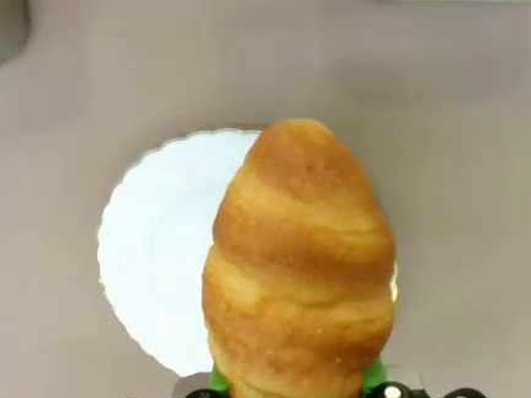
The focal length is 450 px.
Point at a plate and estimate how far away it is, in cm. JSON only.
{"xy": [158, 216], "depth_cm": 30.9}
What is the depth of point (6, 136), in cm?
30.9
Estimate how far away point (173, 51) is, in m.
0.267
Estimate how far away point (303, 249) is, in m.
0.094
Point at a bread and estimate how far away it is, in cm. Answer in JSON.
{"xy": [297, 270], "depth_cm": 9.5}
